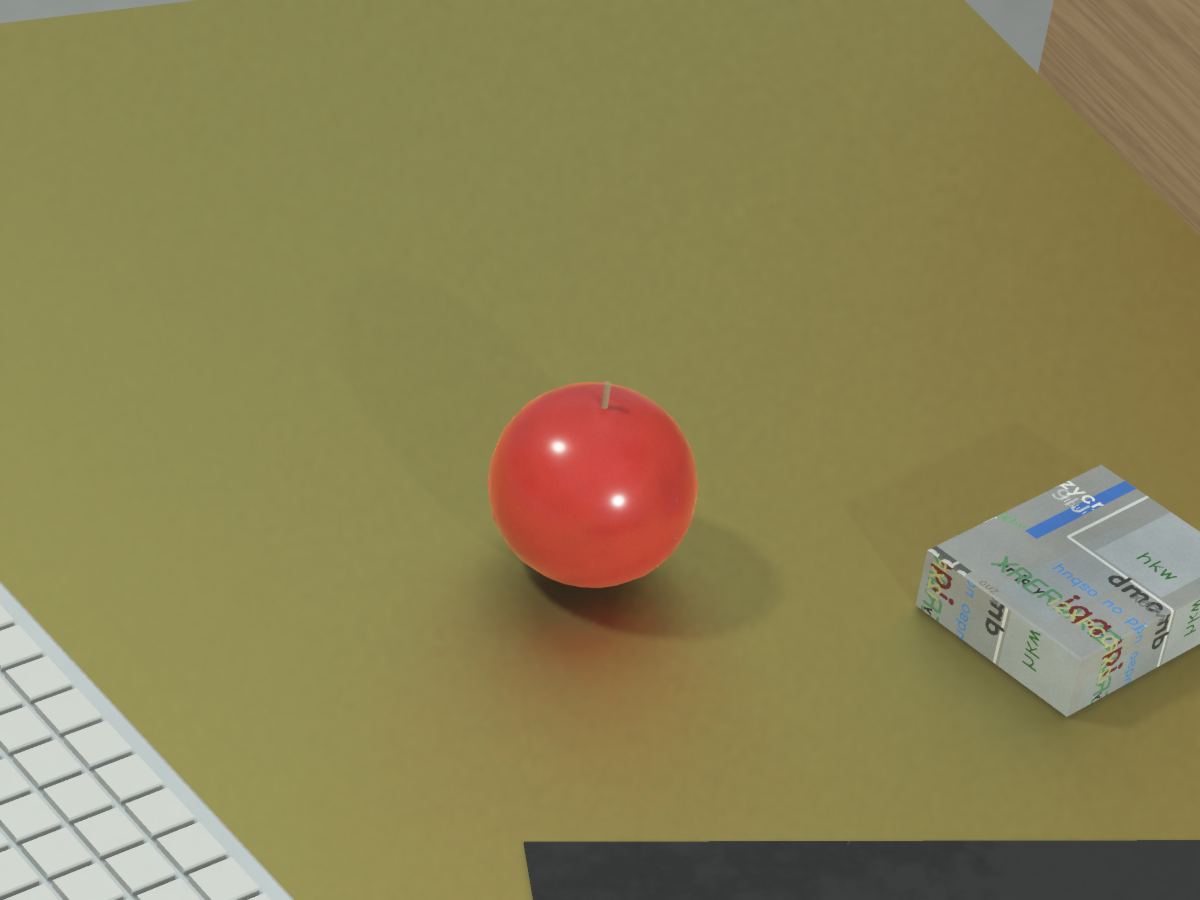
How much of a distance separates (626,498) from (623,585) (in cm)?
5.6

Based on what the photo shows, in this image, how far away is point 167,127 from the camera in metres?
1.54

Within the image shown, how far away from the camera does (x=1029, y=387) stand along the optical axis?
1.46 m

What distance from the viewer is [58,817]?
116.8cm

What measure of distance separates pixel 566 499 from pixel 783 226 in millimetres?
294

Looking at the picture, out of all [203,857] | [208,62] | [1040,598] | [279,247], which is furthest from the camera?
[208,62]

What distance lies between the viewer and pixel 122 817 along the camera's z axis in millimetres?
1167

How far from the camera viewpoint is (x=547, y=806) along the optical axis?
122.1 cm

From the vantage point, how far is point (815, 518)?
1369mm

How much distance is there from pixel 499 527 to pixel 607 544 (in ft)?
0.15

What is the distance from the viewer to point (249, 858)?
1.16 meters

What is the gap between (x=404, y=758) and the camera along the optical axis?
48.49 inches

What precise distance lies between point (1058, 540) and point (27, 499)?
0.37 meters

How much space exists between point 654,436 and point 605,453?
2.1 cm

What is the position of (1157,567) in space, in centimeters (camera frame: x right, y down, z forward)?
(20.2, 4.3, 132.4)

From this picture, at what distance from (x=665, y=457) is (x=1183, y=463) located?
0.25m

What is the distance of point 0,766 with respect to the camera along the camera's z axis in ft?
3.87

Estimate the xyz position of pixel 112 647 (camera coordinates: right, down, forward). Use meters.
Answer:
(-0.168, 0.068, 1.260)

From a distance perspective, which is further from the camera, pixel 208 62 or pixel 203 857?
pixel 208 62

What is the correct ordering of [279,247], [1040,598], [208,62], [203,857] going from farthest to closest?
[208,62]
[279,247]
[1040,598]
[203,857]

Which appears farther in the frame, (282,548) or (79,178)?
(79,178)

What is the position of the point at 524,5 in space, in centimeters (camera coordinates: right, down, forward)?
(-3.4, -20.2, 165.8)

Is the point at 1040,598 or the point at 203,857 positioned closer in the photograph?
the point at 203,857
